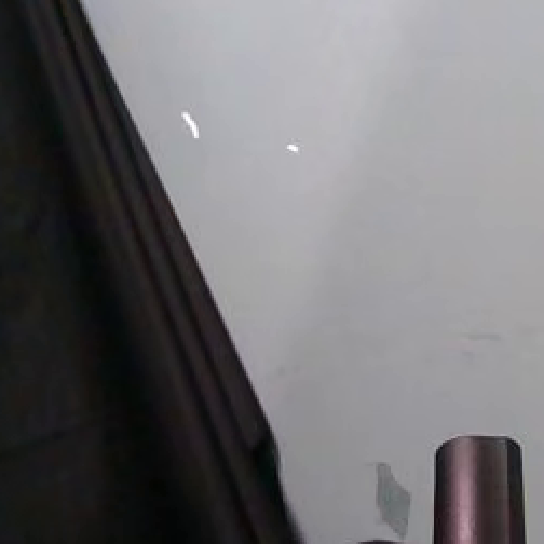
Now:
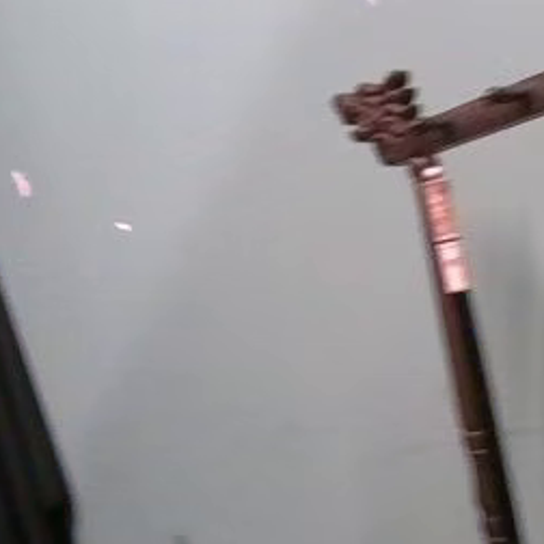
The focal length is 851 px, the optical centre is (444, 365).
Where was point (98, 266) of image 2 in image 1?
[272, 197]
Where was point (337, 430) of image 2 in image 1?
[539, 330]
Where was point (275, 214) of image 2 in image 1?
[449, 100]
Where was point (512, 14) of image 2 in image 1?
out of view
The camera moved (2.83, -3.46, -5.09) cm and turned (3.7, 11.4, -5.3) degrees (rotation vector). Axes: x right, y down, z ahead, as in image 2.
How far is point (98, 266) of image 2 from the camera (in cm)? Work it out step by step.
Match in image 1: (272, 197)
Lens distortion: small
Without the rotation = (272, 197) rotated by (-3.7, -11.4, 5.3) degrees = (104, 221)
Shift in y = 221 - 266 = -45 px
Pixels from centre = 221 - 365 = -144 px
Depth = (focal length * move down - pixels from centre * move ahead) / shift = (851 * (-3.46) - (-144) * (-5.09)) / (-45) = (-2944.46 - 732.96) / (-45) = -3677.42 / (-45) = 81.7 cm
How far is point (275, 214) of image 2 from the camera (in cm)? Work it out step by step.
Match in image 1: (449, 100)
Lens distortion: small
Without the rotation = (449, 100) rotated by (-3.7, -11.4, 5.3) degrees = (301, 149)
Shift in y = 149 - 214 = -65 px
Pixels from centre = 149 - 365 = -216 px
Depth = (focal length * move down - pixels from centre * move ahead) / shift = (851 * (-3.46) - (-216) * (-5.09)) / (-65) = (-2944.46 - 1099.44) / (-65) = -4043.9 / (-65) = 62.2 cm
